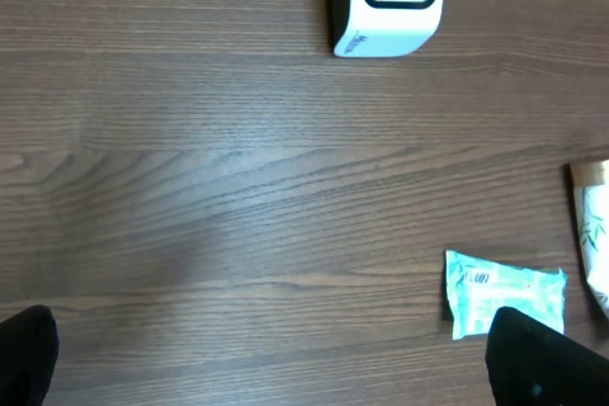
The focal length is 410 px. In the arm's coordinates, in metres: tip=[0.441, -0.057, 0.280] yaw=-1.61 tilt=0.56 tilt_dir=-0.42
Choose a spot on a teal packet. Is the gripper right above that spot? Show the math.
Teal packet: pixel (487, 284)
Spot straight below the gripper: (193, 238)
Error right in the image ~ 0.290 m
Error up in the image ~ -0.047 m
Image right, in the arm's axes = (cos(yaw), sin(yaw)) = (cos(-1.61), sin(-1.61)) = (-0.039, -0.999)
Image up, in the arm's axes = (-sin(yaw), cos(yaw)) = (0.999, -0.039)
Move = error right * image right + error up * image up = 0.290 * (-0.039, -0.999) + (-0.047) * (0.999, -0.039) = (-0.058, -0.288) m
Target = tip + move = (0.441, -0.057) + (-0.058, -0.288) = (0.383, -0.345) m
Distance to move = sqrt((-0.058)**2 + (-0.288)**2) = 0.294 m
Lined up (within 0.02 m)? 0.294 >= 0.02, so no
